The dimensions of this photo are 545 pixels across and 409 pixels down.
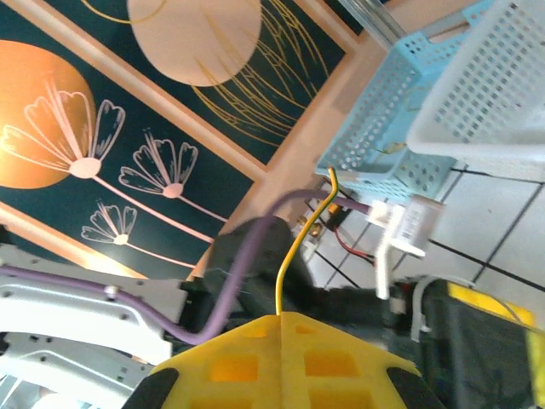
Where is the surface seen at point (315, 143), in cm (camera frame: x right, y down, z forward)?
(9.9, -14.7, 77.0)

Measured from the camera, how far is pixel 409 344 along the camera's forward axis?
0.199m

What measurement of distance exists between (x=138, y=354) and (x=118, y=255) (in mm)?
478

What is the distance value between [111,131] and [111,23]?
0.639ft

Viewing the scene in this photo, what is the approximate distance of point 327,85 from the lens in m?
0.749

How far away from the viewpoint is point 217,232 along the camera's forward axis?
753 mm

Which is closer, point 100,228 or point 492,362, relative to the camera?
point 492,362

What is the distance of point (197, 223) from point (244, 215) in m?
0.105

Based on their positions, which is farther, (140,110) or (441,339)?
(140,110)

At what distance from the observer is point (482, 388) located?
16.7 cm

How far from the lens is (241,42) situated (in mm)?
681

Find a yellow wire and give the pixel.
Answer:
(295,247)

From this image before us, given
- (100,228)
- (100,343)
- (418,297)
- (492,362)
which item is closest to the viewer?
(492,362)

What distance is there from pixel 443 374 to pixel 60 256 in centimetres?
72.2

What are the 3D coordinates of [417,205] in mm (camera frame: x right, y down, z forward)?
(100, -2, 230)

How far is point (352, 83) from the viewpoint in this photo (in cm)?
76.2

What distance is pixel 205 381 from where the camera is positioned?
61 millimetres

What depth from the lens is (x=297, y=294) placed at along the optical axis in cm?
23.2
